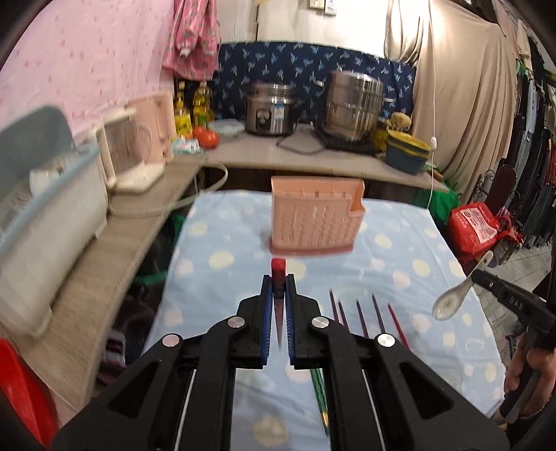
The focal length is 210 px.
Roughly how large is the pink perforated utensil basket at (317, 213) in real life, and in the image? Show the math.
Physical size ≈ 15.7 cm
Edges: (317, 254), (318, 177)
Size in pixels = sqrt((318 - 317)^2 + (254 - 177)^2) = 77 px
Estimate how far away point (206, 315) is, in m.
0.319
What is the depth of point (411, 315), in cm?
32.5
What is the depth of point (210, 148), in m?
0.803
